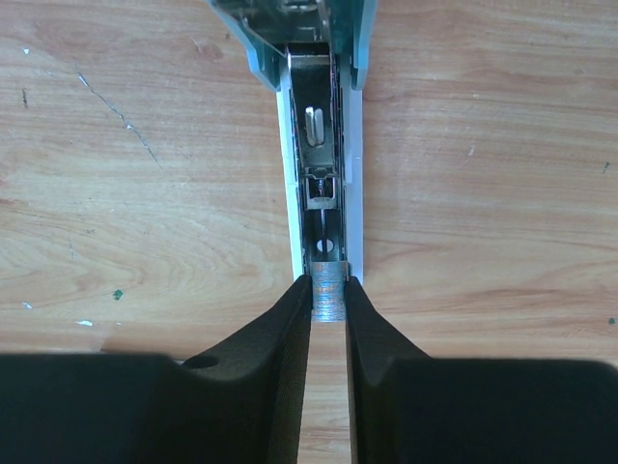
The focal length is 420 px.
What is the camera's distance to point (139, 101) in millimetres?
158

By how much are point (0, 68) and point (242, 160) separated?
0.089 m

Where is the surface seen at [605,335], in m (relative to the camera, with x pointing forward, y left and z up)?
(0.193, -0.147, -0.052)

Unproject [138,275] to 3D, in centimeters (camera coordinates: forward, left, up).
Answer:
(19.3, 7.6, -2.0)

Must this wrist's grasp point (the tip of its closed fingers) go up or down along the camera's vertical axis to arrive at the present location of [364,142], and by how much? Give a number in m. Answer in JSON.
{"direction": "up", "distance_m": 0.053}

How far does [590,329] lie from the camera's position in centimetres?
19.2

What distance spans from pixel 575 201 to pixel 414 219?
0.221 feet

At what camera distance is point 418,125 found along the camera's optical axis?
15.4cm

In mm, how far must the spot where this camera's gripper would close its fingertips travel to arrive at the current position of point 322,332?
60

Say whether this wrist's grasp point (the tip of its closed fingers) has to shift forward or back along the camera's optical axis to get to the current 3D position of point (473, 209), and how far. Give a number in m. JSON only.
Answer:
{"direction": "forward", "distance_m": 0.019}

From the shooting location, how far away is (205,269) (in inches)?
7.44

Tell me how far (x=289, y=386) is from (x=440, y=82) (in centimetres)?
11.8

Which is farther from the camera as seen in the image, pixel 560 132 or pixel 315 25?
pixel 560 132

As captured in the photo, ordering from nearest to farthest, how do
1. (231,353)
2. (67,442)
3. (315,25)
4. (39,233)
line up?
(67,442), (231,353), (315,25), (39,233)

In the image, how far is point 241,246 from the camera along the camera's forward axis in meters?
0.183

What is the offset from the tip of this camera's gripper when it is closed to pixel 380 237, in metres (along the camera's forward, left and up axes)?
(0.028, -0.024, 0.016)

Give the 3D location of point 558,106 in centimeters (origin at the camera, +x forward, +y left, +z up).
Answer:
(14.7, -9.4, 4.7)

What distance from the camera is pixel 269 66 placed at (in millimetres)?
114

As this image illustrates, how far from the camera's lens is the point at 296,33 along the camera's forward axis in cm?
10.2

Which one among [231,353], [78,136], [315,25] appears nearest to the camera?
[231,353]

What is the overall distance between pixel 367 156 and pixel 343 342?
0.310 feet

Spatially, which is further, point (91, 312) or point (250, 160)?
point (91, 312)

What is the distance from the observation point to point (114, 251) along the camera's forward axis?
0.188m

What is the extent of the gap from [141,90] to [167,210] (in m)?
0.048

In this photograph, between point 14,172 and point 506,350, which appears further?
point 506,350

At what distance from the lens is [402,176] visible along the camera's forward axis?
0.164 meters

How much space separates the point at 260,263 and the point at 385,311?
2.47 inches
